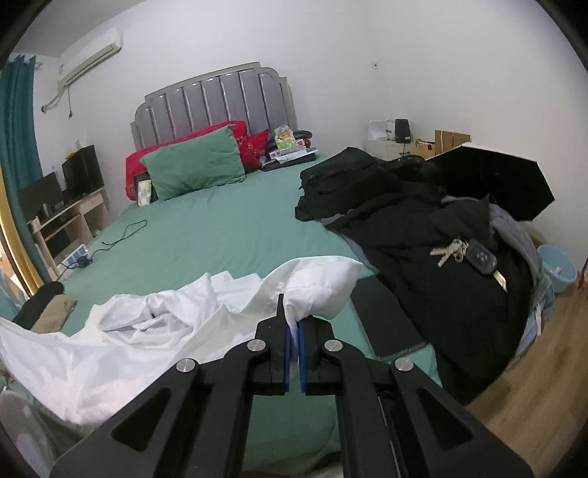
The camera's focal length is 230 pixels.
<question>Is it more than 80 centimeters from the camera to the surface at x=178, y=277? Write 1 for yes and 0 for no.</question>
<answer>0</answer>
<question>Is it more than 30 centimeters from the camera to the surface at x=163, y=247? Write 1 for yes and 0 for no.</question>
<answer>1</answer>
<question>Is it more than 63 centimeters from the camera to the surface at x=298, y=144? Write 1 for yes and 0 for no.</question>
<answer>1</answer>
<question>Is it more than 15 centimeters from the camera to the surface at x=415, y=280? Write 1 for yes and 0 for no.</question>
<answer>1</answer>
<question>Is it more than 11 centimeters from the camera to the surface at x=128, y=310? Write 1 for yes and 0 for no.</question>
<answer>1</answer>
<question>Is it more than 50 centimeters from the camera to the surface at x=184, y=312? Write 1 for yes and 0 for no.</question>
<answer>0</answer>
